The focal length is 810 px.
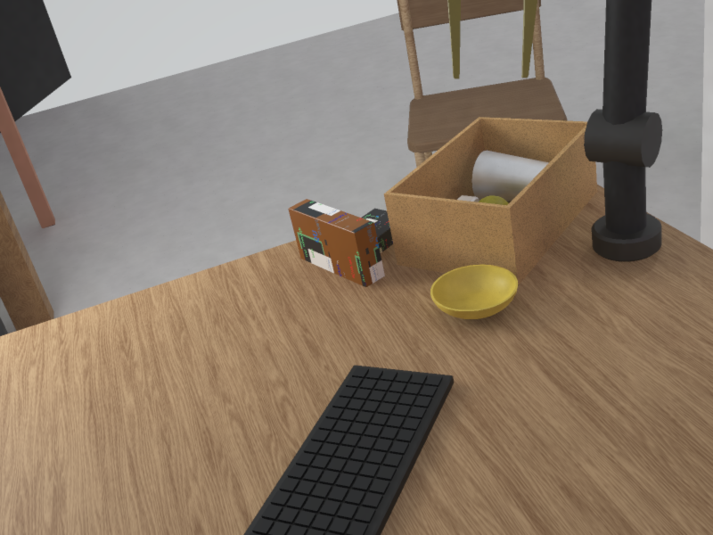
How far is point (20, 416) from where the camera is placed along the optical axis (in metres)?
1.072

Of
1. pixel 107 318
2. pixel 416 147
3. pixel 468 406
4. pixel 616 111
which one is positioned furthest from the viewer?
pixel 416 147

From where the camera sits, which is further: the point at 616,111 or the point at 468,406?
the point at 616,111

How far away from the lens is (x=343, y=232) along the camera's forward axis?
1168mm

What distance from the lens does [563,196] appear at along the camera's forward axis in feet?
3.949

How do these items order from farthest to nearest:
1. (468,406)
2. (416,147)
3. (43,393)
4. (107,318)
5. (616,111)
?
(416,147)
(107,318)
(43,393)
(616,111)
(468,406)

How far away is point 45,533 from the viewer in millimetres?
872

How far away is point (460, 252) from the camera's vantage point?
114.8 centimetres

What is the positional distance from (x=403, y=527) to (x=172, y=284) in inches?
26.50

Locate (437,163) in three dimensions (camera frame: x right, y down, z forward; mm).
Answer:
(127, -163, 1271)

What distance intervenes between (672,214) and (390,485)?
2026 mm

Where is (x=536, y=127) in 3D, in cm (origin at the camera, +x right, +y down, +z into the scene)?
(29.3, -22.6, 131.3)

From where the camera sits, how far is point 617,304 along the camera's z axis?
1035mm

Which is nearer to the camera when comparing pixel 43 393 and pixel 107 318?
pixel 43 393

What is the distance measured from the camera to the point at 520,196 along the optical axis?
1084 millimetres

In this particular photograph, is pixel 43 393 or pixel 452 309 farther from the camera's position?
pixel 43 393

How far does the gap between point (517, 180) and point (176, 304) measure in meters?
0.566

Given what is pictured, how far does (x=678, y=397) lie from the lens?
2.845ft

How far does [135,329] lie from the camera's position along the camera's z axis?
121.5 centimetres

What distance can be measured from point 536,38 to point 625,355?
1.709 metres

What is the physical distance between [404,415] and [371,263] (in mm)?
332

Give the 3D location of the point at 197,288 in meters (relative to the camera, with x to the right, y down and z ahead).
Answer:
(-0.254, 0.033, 1.290)

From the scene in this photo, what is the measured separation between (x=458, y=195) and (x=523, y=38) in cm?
56.8
